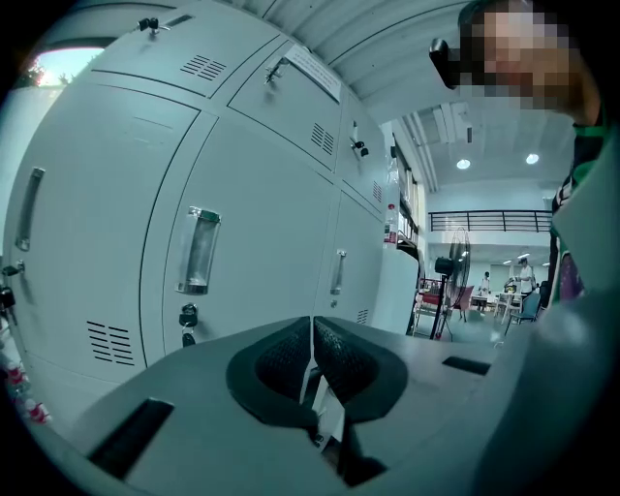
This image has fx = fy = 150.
Where along the depth axis is the spot at (x=435, y=225), counting from the camera, in cm?
464.9 cm

Where along the depth axis is the spot at (x=415, y=213), counting from the camera, in cm?
438.0 cm

Where along the depth axis is the spot at (x=241, y=184), counting from the camera, in cm?
19.3 cm

Where along the depth axis is the spot at (x=249, y=311), counting from the camera, in cm?
20.3 cm

Where along the depth axis is the spot at (x=212, y=336), counting from the camera, in cm?
16.4 cm

Where along the depth axis is the spot at (x=356, y=140), counting from the camera, in cm?
39.6 cm

If I drew a straight line from the spot at (x=435, y=225) to the spot at (x=387, y=232), how long would it be, in cm?
611.2 cm

